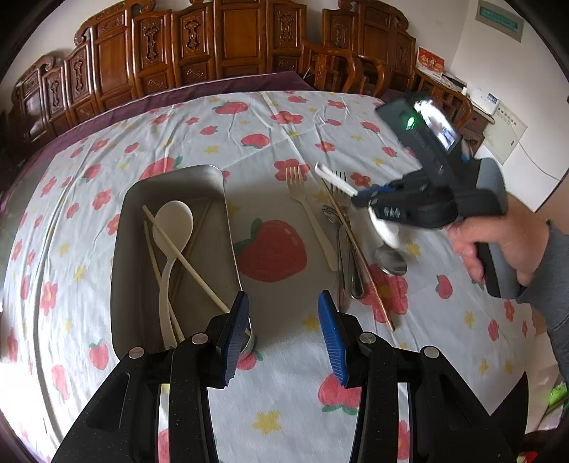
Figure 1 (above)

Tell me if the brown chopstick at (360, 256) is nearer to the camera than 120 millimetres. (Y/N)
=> N
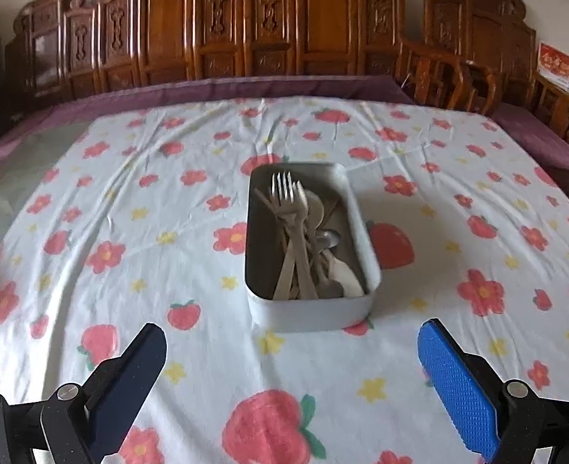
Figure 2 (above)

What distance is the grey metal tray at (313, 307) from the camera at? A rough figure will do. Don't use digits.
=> two hundred fifty-nine millimetres
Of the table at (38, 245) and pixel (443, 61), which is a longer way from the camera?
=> pixel (443, 61)
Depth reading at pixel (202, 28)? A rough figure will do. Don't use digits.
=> one thousand one hundred eighteen millimetres
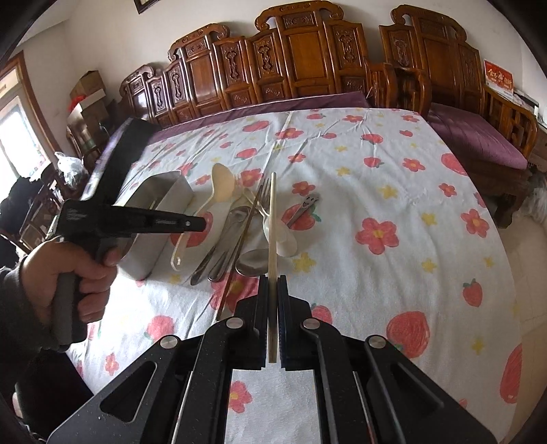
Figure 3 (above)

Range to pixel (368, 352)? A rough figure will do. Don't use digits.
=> sixty millimetres
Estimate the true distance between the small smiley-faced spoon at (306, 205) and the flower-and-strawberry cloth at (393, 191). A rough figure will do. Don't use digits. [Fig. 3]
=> one hundred thirty-six millimetres
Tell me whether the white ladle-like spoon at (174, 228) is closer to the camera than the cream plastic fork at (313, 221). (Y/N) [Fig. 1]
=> Y
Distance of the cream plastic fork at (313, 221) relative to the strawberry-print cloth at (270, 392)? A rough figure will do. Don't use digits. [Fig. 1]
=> one hundred ninety-seven millimetres
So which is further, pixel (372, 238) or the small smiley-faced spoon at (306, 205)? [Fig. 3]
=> the small smiley-faced spoon at (306, 205)
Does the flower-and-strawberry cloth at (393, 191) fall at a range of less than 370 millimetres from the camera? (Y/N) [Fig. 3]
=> Y
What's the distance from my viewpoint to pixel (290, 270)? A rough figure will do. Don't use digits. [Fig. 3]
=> two hundred thirty-four millimetres
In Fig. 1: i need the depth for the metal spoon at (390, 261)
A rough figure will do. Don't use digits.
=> two hundred thirty-one millimetres
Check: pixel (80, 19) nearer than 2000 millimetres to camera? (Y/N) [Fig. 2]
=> Y
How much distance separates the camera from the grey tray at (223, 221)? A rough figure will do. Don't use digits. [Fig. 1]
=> two hundred fifty-seven millimetres
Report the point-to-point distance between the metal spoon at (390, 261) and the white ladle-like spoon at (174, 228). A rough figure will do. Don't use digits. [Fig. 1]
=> two hundred forty-six millimetres
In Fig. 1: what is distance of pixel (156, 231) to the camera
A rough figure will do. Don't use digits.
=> two hundred seventeen millimetres
